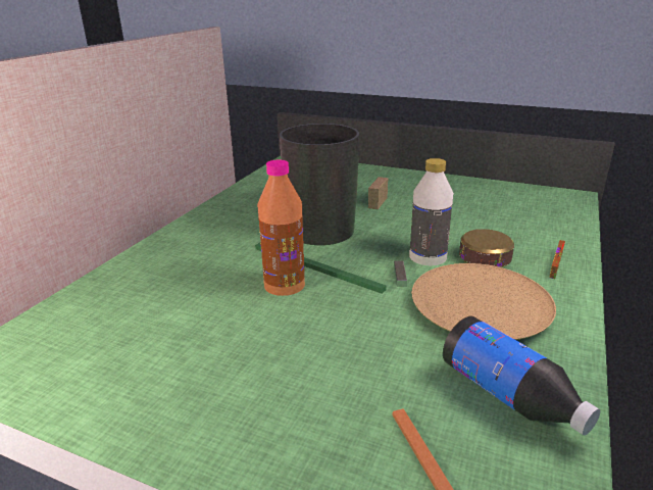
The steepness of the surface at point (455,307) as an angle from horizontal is 0°.
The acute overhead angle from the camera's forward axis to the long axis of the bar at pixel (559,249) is 29°.
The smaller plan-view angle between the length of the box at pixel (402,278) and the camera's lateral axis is 88°.
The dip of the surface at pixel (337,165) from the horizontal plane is 89°.
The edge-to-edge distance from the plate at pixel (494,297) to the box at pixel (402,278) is 1.5 centimetres.
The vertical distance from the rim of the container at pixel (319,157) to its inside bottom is 18.0 centimetres.
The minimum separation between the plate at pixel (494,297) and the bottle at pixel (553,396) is 1.2 centimetres.
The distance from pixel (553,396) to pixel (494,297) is 25.5 centimetres.
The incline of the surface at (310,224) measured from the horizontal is 87°.
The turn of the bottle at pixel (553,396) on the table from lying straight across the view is 53°.
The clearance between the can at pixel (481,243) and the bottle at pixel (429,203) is 2.1 centimetres.
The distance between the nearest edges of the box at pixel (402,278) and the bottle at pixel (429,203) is 2.6 centimetres.
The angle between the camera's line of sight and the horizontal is 27°.
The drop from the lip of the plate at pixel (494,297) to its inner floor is 1.1 centimetres.
